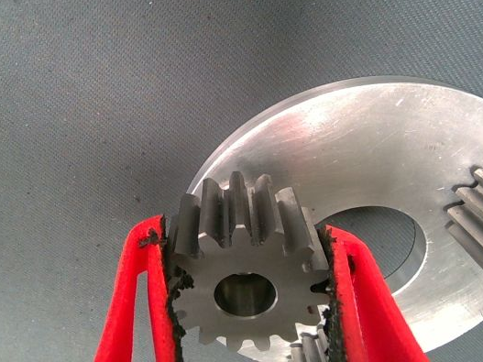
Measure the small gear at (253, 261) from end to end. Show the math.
Real size ≈ 3.6 cm
Edges: (169, 261), (326, 261)
Apparent size = 326 - 169 = 157 px
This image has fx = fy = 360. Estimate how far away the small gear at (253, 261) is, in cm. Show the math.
Distance from the camera = focal length * real size / apparent size = 360 * 3.6 / 157 = 8.3 cm
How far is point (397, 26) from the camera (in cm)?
10.4
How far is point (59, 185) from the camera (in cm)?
12.9
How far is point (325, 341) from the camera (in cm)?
11.8
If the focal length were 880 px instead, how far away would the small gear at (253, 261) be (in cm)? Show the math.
Distance from the camera = focal length * real size / apparent size = 880 * 3.6 / 157 = 20.2 cm
